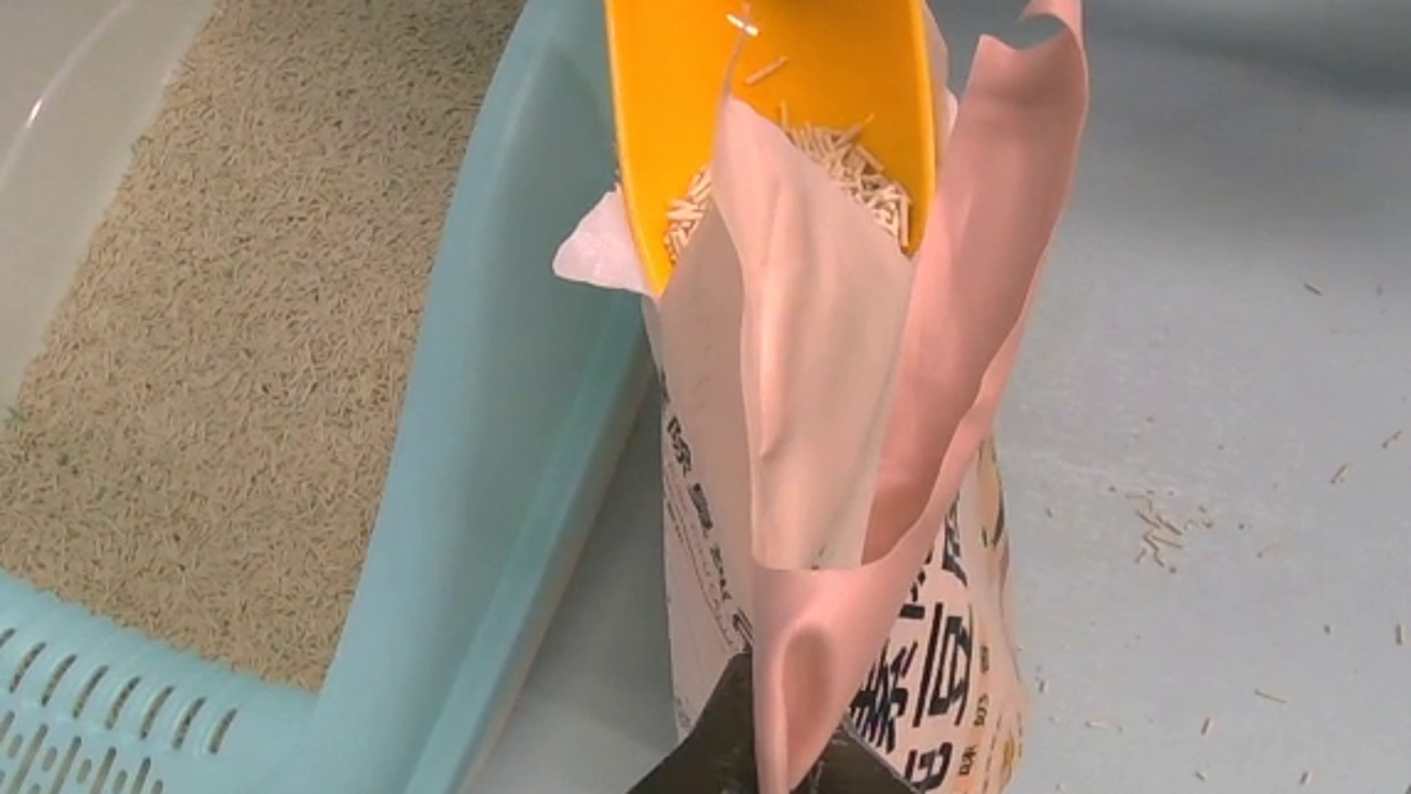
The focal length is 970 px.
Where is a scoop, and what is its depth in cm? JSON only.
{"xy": [822, 13], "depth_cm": 17.6}
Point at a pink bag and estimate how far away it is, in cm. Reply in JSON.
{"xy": [835, 368], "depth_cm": 11.7}
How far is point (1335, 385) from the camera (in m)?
0.385
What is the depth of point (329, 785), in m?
0.293
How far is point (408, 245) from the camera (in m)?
0.438
